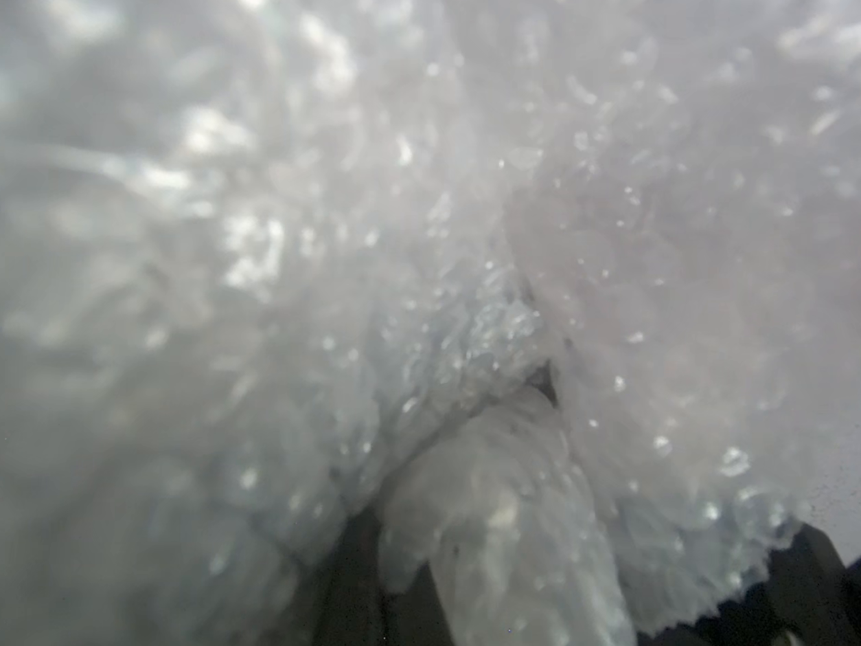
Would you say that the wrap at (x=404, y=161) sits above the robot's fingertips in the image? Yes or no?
yes
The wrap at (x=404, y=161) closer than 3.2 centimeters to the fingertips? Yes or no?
no
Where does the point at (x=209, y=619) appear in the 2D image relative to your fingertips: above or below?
below
